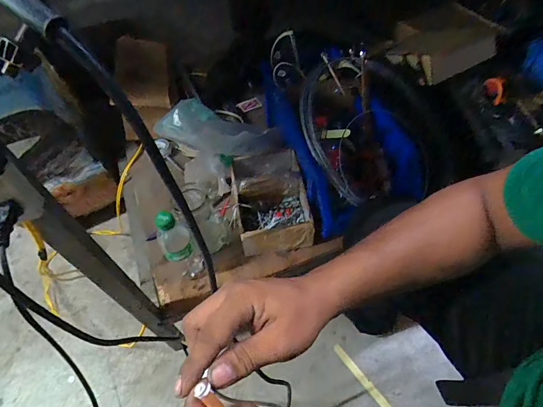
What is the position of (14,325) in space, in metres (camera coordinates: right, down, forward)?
(-0.671, 0.319, 0.918)

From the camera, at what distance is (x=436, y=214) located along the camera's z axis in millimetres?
375

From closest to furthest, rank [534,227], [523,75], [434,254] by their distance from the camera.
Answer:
[534,227] < [434,254] < [523,75]

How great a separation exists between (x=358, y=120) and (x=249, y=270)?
0.39 metres

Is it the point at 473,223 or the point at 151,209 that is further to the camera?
the point at 151,209

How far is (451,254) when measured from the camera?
1.189ft

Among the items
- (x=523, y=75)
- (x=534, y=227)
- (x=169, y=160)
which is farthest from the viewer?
(x=523, y=75)

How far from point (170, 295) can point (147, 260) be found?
0.11m

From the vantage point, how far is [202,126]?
67.8cm

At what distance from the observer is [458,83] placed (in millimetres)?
993

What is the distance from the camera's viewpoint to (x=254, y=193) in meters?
0.77

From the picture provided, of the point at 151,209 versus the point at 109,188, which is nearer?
the point at 151,209

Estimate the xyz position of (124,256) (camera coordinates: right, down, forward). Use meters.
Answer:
(-0.432, 0.155, 1.031)

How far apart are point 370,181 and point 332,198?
15.5 cm

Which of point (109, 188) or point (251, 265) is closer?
point (251, 265)

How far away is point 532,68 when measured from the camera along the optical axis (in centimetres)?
100.4

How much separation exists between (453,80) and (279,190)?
0.60m

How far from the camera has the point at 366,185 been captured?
79.5 centimetres

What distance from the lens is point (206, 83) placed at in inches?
47.71

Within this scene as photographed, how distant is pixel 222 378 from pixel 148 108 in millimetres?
773

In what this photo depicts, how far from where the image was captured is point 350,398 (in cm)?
78.4

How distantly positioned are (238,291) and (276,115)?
2.137 ft

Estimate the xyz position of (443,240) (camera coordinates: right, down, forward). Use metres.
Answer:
(0.177, 0.037, 0.360)
